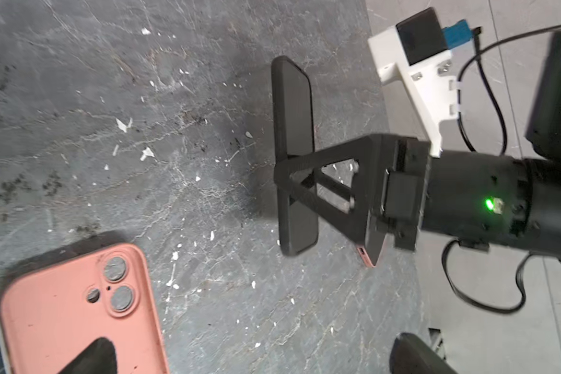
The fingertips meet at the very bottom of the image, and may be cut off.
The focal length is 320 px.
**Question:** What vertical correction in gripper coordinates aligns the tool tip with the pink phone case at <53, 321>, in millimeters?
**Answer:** Down: 56 millimeters.

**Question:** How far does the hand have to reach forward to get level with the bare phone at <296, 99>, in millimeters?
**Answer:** 197 millimeters.

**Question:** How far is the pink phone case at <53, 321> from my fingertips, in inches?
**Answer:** 5.4 inches.

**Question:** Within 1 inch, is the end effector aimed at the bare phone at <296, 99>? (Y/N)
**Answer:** N.

